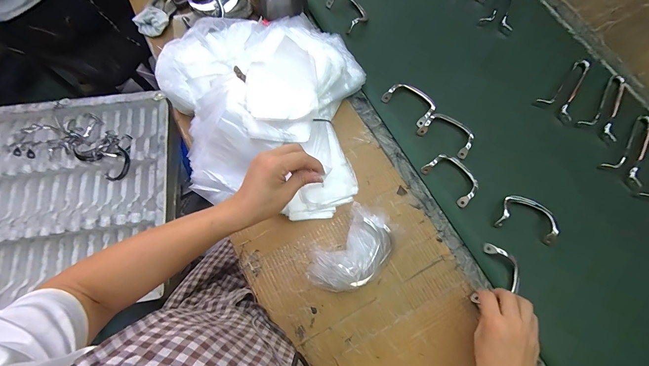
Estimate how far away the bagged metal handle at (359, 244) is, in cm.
43.8
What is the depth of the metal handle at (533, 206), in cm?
48.7
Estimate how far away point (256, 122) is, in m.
0.418
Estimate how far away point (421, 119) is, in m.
0.536
